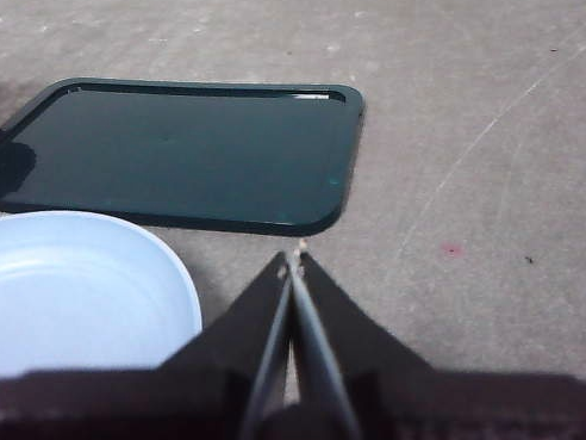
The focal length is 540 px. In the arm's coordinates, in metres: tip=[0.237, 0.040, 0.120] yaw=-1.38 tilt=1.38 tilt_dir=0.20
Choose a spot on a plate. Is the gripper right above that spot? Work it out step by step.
Plate: at (44, 283)
Spot straight below the gripper: below the image
Gap right in the image ≈ -0.136 m
Gap up in the image ≈ 0.120 m
Image right, in the arm's axes = (cos(yaw), sin(yaw)) = (cos(-1.38), sin(-1.38)) = (0.190, -0.982)
Image up, in the arm's axes = (-sin(yaw), cos(yaw)) = (0.982, 0.190)
Move = gap right · image right + gap up · image up = -0.136 · (0.190, -0.982) + 0.120 · (0.982, 0.190) = (0.092, 0.156) m
Goal = tip + move = (0.237, 0.040) + (0.092, 0.156) = (0.329, 0.196) m
Distance to move = √(0.092² + 0.156²) = 0.181 m
Lined up (within 0.02 m)? 0.181 ≥ 0.02, so no
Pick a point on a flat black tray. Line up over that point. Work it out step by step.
Flat black tray: at (169, 152)
Spot straight below the gripper: below the image
Gap right in the image ≈ -0.087 m
Gap up in the image ≈ 0.225 m
Image right, in the arm's axes = (cos(yaw), sin(yaw)) = (cos(-1.38), sin(-1.38)) = (0.190, -0.982)
Image up, in the arm's axes = (-sin(yaw), cos(yaw)) = (0.982, 0.190)
Move = gap right · image right + gap up · image up = -0.087 · (0.190, -0.982) + 0.225 · (0.982, 0.190) = (0.204, 0.128) m
Goal = tip + move = (0.237, 0.040) + (0.204, 0.128) = (0.441, 0.168) m
Distance to move = √(0.204² + 0.128²) = 0.241 m
Already lined up (within 0.02 m)? 0.241 ≥ 0.02, so no
